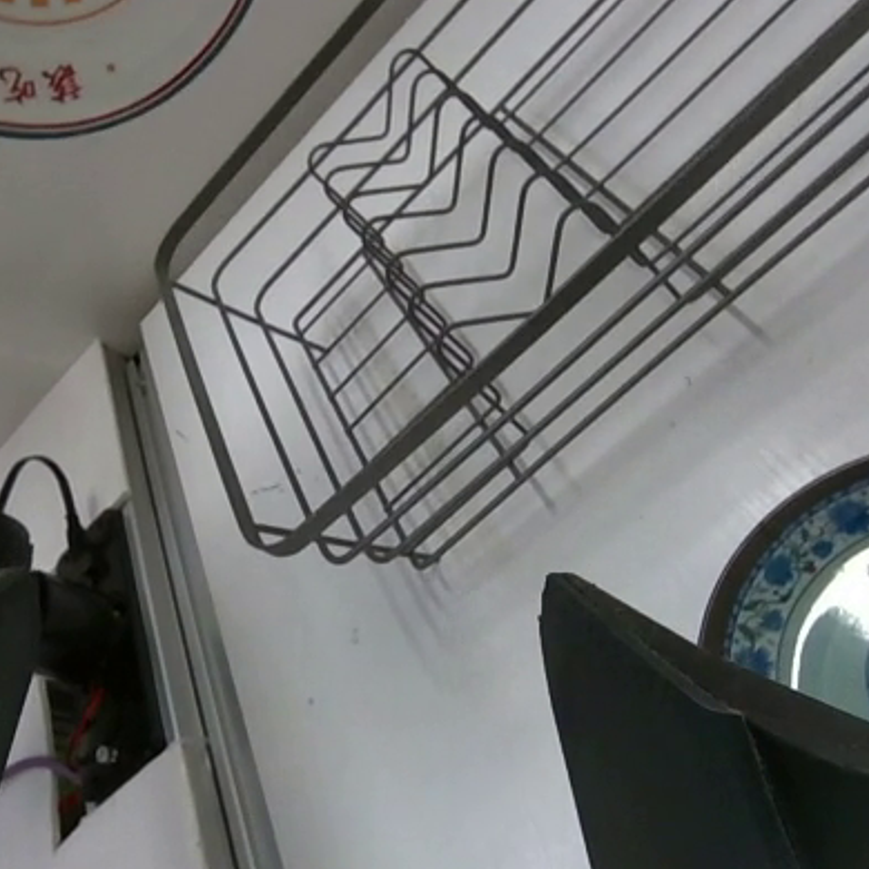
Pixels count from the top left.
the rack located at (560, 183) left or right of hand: right
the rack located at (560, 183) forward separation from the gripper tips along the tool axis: 31.7 cm
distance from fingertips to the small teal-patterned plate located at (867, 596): 23.4 cm
